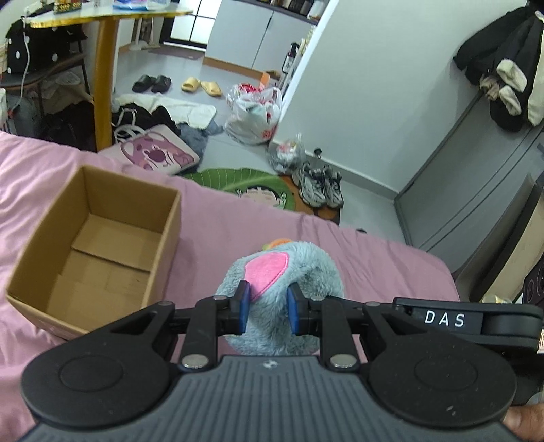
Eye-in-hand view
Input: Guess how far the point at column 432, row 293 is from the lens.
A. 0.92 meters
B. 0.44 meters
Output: B
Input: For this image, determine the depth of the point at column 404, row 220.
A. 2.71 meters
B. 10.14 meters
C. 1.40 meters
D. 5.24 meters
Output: C
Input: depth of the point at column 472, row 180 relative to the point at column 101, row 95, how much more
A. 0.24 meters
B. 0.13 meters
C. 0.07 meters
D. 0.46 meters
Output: A
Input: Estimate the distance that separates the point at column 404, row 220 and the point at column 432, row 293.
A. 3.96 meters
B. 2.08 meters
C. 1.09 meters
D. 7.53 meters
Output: C
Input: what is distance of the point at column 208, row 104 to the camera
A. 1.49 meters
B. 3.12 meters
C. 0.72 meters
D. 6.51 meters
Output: A
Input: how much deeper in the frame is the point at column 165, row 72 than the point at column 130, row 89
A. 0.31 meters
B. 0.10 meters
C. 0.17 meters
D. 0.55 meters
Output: A
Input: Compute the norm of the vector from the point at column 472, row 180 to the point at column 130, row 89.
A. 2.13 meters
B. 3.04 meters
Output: A
